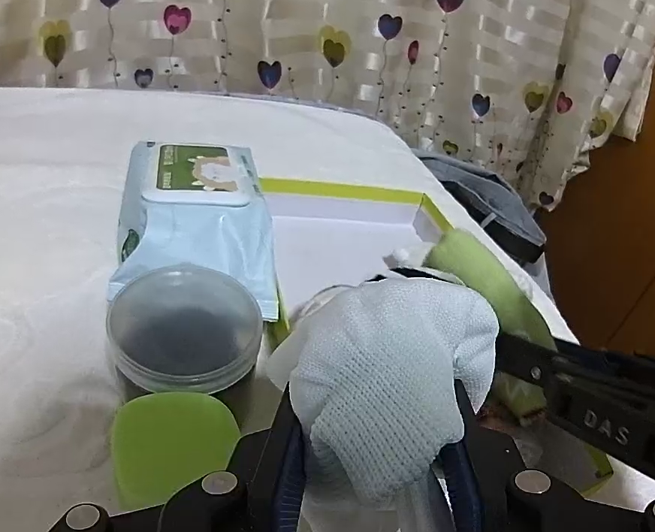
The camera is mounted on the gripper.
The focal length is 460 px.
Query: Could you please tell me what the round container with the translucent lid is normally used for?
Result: Storing small items or food.
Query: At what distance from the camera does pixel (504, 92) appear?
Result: Maybe 89.0 cm.
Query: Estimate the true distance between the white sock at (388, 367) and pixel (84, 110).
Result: Roughly 51.2 cm in a straight line.
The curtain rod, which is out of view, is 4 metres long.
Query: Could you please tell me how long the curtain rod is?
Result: 4 metres.
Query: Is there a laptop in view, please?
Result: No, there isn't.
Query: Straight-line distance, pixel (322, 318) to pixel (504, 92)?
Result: approx 95.3 cm
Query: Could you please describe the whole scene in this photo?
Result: A black gripper is holding a piece of white knitted fabric above a white-covered surface. Around it are a light blue soft pack, a clear round container, a green rounded object and a shallow box with a green rim. Behind them hangs a pale curtain decorated with colourful hearts.
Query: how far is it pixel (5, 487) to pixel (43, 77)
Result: Roughly 64.2 cm.
